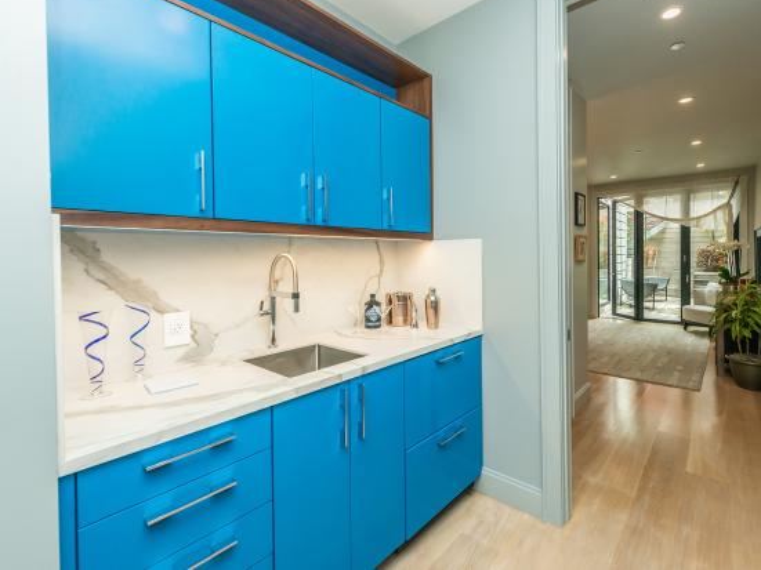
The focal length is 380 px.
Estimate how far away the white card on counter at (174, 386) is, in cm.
135.7
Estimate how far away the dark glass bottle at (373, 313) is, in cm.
226.0
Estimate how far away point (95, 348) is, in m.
1.328
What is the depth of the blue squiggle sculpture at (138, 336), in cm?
145.5
